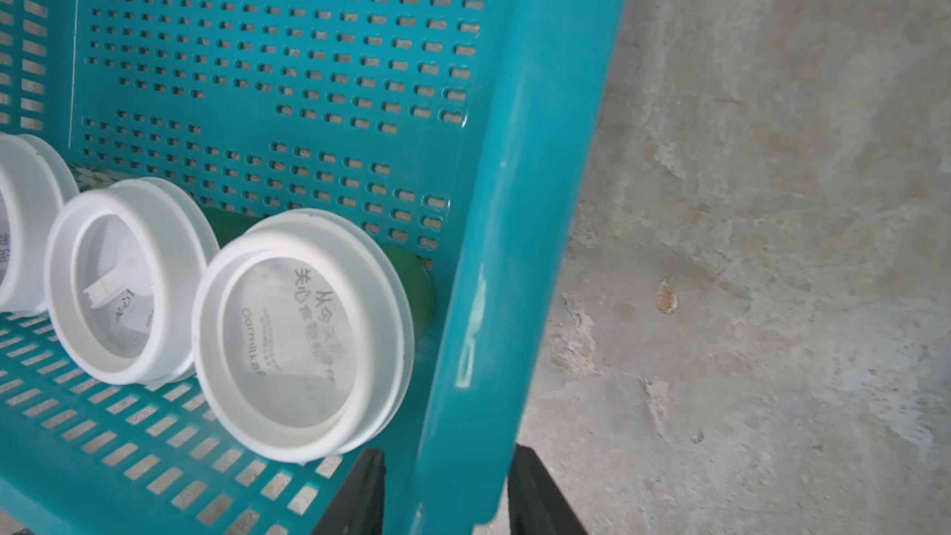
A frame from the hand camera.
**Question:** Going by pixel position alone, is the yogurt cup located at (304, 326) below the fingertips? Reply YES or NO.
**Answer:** NO.

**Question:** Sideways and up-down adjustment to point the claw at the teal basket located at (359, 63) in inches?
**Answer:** 1.9 inches to the left; 3.3 inches up.

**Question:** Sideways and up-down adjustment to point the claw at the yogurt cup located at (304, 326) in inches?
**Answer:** 1.9 inches to the left; 0.5 inches up.

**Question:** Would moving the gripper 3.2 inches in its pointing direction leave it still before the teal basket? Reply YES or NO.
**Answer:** YES.

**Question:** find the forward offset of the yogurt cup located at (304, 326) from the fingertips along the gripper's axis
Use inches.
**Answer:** 1.4 inches.

